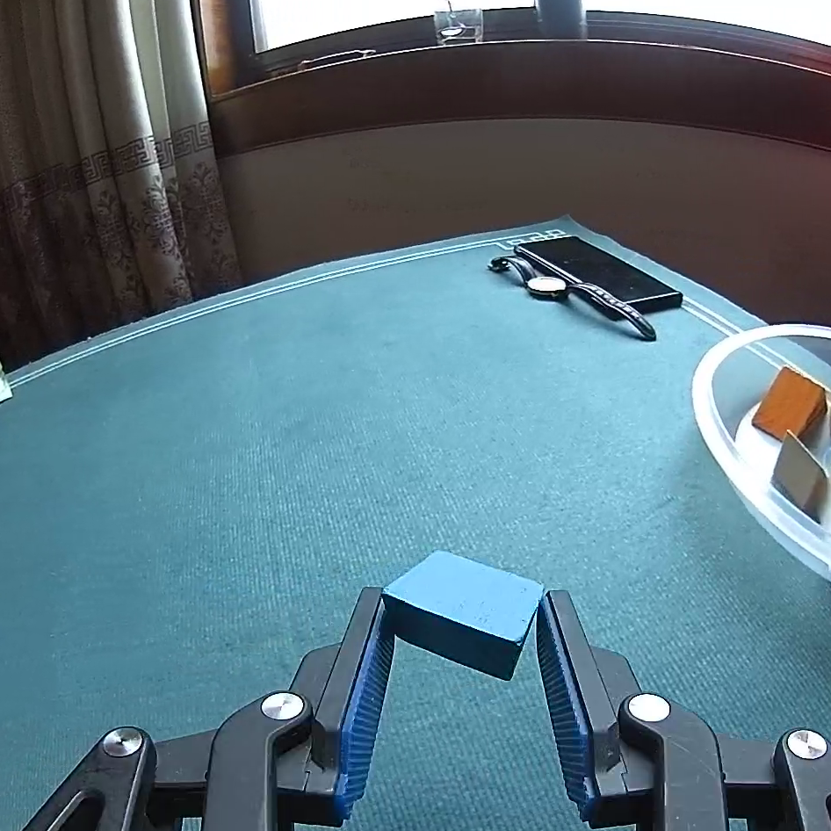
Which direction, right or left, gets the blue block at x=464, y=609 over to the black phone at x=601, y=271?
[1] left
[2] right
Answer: [2]
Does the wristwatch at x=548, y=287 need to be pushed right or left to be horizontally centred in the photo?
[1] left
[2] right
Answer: [1]
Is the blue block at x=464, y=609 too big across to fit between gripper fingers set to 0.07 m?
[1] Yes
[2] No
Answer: [2]
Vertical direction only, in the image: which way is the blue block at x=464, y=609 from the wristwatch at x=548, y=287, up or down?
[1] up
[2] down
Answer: [2]
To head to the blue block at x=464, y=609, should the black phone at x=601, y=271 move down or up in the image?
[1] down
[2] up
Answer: [1]
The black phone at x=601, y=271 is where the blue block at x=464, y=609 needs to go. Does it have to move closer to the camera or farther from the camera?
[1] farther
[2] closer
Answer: [1]
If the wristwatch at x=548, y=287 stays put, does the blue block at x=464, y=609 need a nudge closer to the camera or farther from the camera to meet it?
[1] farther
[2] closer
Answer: [1]
